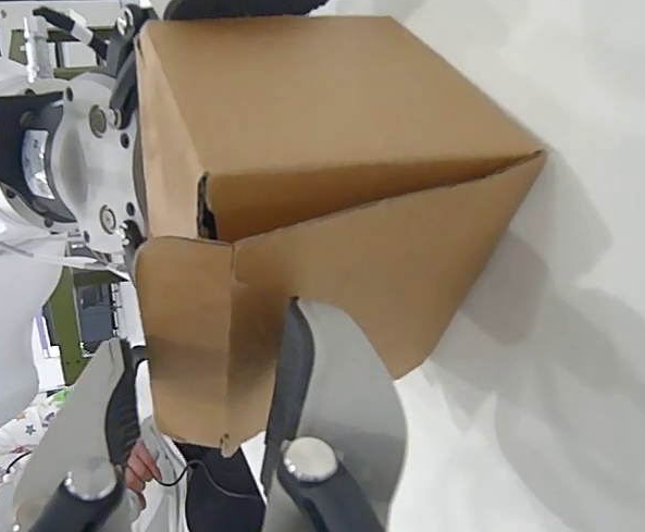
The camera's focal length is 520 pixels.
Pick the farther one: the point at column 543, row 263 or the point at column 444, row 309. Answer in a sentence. Looking at the point at column 543, row 263 and the point at column 444, row 309, the one further back is the point at column 444, row 309.
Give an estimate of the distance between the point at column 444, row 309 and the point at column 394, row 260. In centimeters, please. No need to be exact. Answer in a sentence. The segment joining the point at column 444, row 309 and the point at column 394, row 260 has a length of 4 cm.
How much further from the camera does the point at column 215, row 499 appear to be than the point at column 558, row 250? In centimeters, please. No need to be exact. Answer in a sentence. The distance from the camera to the point at column 215, row 499 exceeds that to the point at column 558, row 250 by 63 cm.
